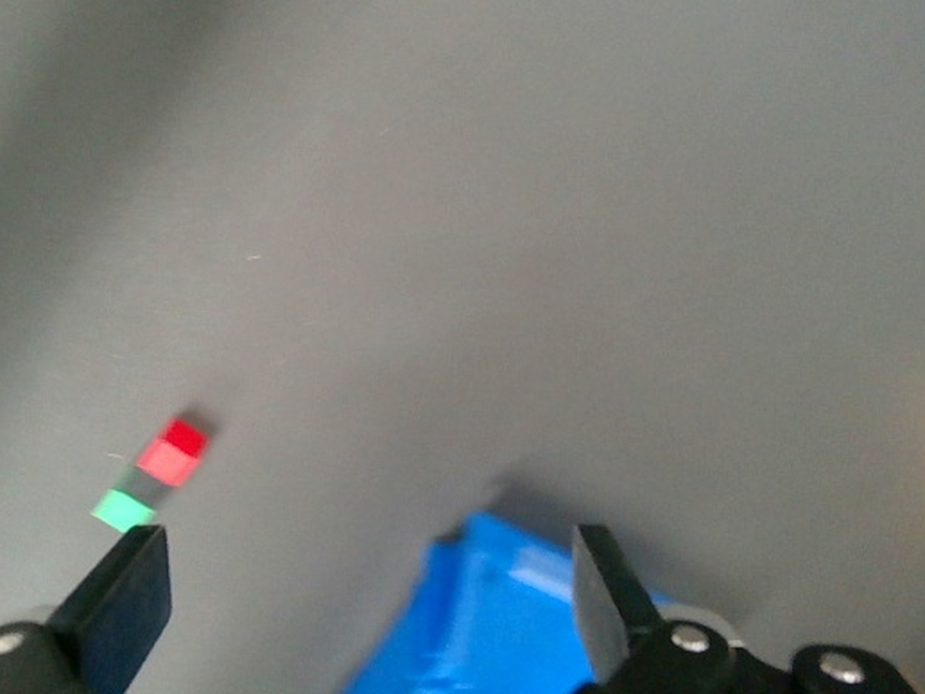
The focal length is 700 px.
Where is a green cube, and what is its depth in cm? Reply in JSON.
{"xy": [117, 510], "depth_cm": 62.0}
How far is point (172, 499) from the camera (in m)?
0.621
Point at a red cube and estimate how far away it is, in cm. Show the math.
Position in the image: (172, 456)
Endpoints: (154, 439), (194, 466)
Size in pixels = √((194 - 154)² + (466 - 439)²) = 48 px
Actual size ≈ 4.2 cm
Distance = focal length · actual size / size in pixels = 700 · 4.2 / 48 = 61.2 cm
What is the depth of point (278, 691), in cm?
70.3
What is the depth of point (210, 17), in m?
0.480
